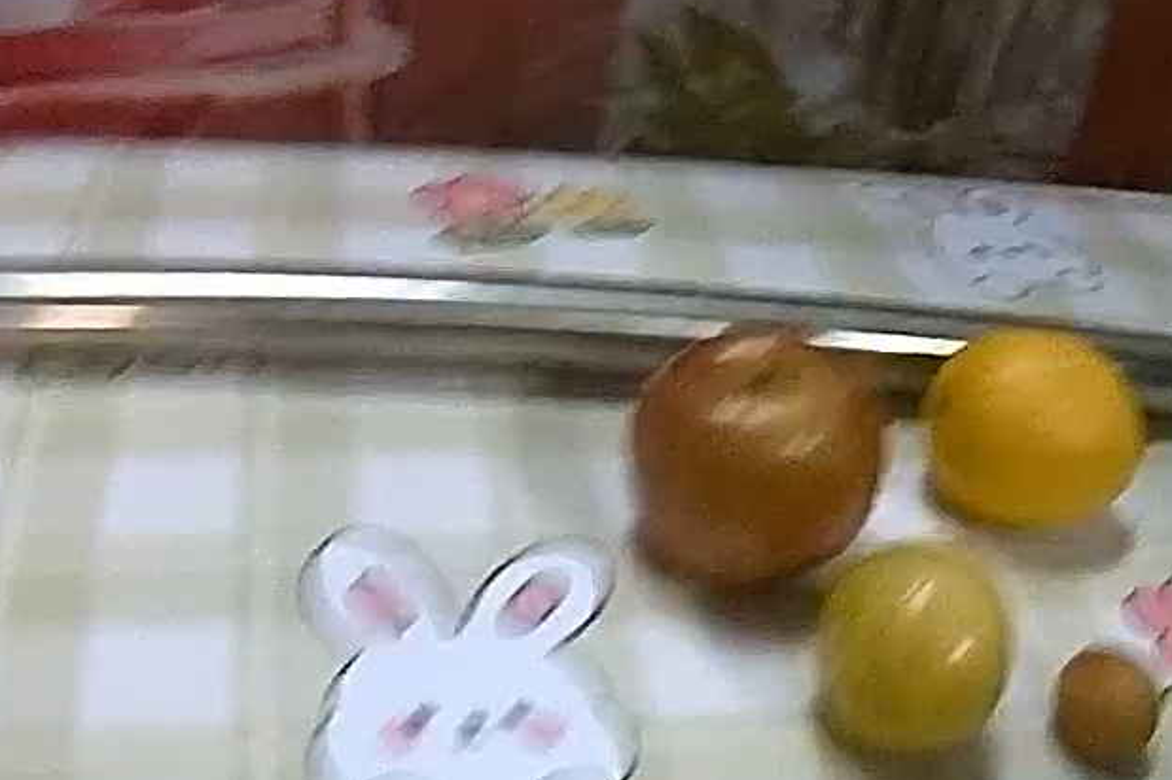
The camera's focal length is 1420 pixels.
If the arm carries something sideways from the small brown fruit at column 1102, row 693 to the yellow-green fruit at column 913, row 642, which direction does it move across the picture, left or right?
Left.
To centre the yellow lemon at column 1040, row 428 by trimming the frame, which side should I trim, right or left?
Left.
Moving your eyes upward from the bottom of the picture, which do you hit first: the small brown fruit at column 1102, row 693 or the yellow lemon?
The small brown fruit.
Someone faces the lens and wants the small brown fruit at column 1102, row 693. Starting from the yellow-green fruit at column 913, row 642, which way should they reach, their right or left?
Left.
